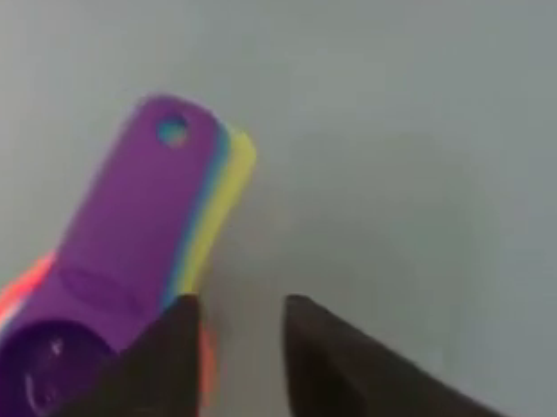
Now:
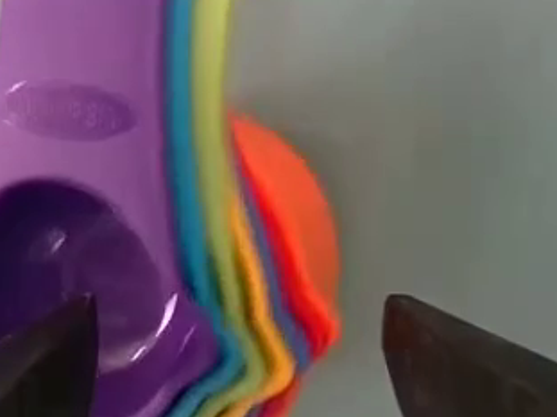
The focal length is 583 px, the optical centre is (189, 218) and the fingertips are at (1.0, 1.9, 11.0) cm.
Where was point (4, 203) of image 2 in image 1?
[37, 328]
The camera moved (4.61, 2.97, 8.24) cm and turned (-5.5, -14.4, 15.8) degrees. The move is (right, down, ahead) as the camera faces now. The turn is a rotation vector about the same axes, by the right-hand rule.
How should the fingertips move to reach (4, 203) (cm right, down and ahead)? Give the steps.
In image 1: (37, 328)
Lens distortion: small
With the camera's turn undone = (37, 328) rotated by (5.5, 14.4, -15.8) degrees = (213, 285)
Shift in x = 213 - 4 = 209 px
Pixels from centre = 213 - 189 = 24 px
Depth = (focal length * move right - pixels from centre * move ahead) / shift = (583 * 4.61 - 24 * 8.24) / 209 = (2687.63 - 197.76) / 209 = 2489.87 / 209 = 11.9 cm
Right of the camera = (x - centre x) * depth / focal length = (4 - 189) * 11.9 / 583 = -3.8 cm
Down from the camera = (y - centre y) * depth / focal length = (203 - 218) * 11.9 / 583 = -0.3 cm
Offset = (right, down, depth) - fingertips = (-3.8, -0.3, 11.9) - (1.0, 1.9, 11.0) = (-4.8, -2.2, 0.9) cm
Is that point where the fingertips would close? no
